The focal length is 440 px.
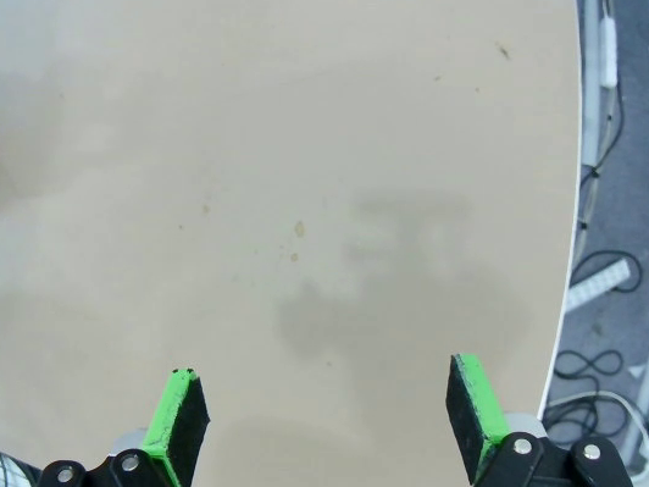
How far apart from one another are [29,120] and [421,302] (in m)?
0.41

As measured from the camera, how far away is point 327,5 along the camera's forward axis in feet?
1.12

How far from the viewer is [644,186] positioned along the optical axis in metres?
1.11

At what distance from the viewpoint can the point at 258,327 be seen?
350 millimetres

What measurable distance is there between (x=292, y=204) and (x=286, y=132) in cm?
5.8

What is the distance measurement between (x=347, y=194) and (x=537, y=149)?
165mm

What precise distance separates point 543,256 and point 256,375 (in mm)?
259

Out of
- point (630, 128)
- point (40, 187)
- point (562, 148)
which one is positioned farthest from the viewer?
point (630, 128)

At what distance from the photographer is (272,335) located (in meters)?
0.35

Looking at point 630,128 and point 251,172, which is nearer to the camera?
point 251,172

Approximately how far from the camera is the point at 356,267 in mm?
345

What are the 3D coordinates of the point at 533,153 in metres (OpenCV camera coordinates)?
(0.174, -0.077, 0.336)

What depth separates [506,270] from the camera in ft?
1.11

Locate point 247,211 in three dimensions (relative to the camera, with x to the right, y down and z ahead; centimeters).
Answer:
(-6.2, -2.6, 34.9)

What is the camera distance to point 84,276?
1.172ft

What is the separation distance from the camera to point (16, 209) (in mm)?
360

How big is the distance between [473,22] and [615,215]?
1083 mm

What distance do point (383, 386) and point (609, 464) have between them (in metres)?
0.27

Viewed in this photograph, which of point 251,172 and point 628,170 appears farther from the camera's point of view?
point 628,170

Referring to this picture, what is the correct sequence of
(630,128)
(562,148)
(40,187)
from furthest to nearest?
(630,128), (40,187), (562,148)

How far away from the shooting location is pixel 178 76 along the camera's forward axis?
0.35 m

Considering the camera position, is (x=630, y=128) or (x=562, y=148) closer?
(x=562, y=148)

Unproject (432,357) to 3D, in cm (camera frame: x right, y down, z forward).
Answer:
(8.8, 9.2, 34.4)
